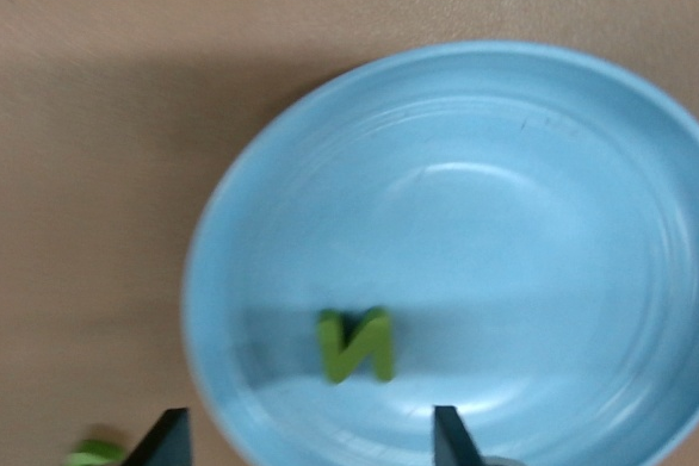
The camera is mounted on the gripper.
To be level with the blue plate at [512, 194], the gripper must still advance 0.5 in.
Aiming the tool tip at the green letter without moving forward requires 0.9 in right and 0.9 in up.
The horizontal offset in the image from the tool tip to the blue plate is 2.9 in right.
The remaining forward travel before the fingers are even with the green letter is 0.8 in.
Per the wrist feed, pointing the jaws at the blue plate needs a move up.
